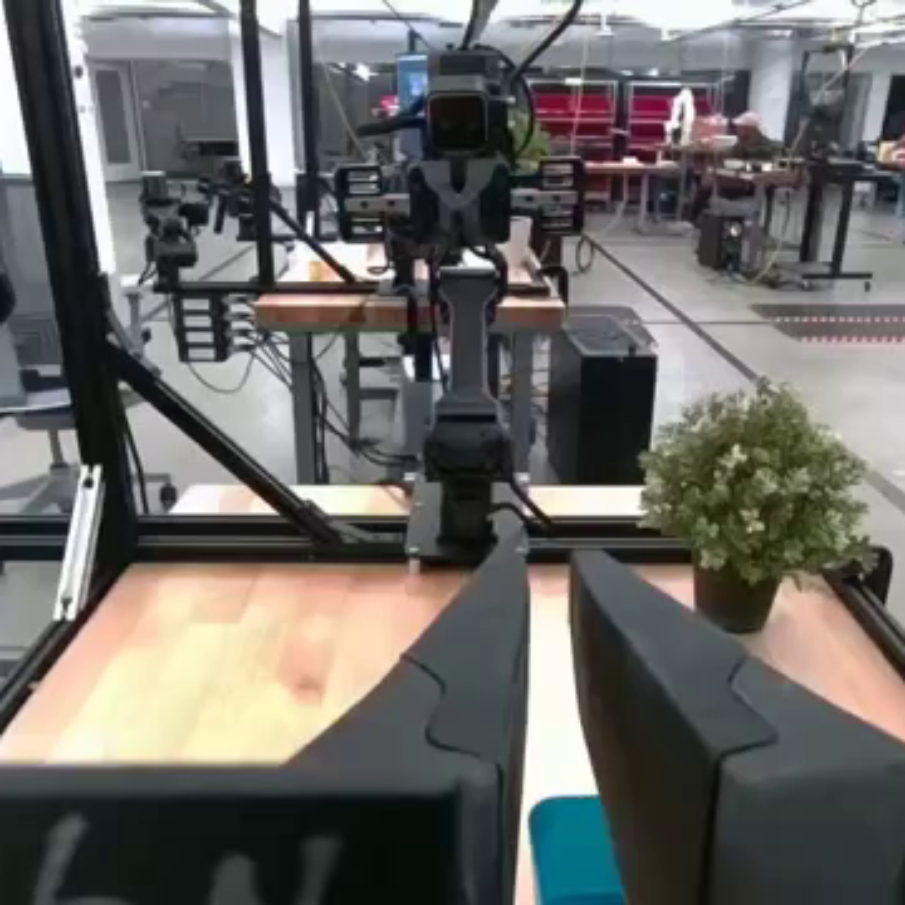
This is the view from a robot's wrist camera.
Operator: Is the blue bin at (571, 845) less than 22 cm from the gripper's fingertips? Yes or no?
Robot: No.
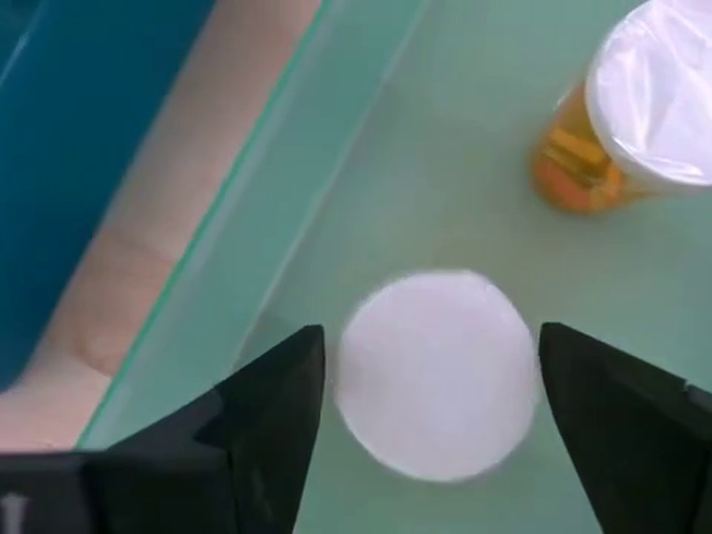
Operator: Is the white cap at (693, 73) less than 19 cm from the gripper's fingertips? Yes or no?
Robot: Yes.
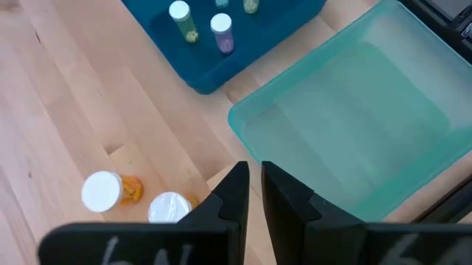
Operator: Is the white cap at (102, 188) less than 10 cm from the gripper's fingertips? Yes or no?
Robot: No.
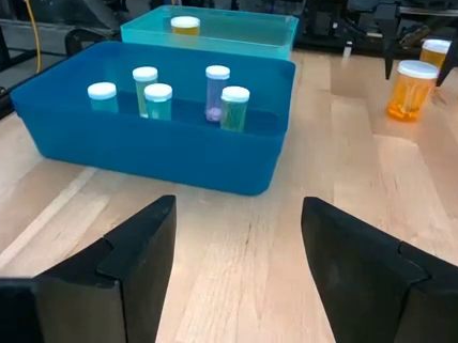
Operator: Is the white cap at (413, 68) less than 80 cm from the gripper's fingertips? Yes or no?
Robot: Yes.
